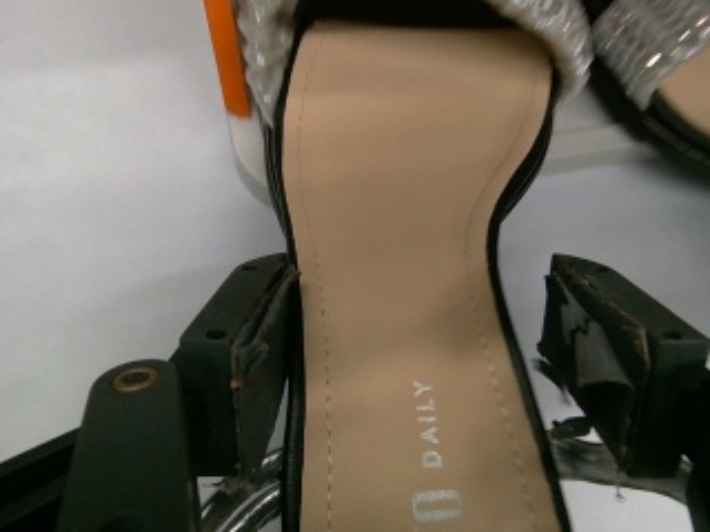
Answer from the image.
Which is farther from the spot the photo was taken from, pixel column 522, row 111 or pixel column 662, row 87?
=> pixel column 662, row 87
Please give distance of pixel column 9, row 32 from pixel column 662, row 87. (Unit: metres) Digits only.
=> 0.216
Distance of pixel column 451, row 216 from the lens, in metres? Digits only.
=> 0.101
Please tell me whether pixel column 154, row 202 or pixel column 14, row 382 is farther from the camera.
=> pixel column 154, row 202
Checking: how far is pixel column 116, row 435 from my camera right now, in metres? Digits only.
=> 0.057
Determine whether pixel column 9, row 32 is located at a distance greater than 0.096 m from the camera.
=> Yes
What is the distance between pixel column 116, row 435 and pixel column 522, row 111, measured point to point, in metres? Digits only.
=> 0.123
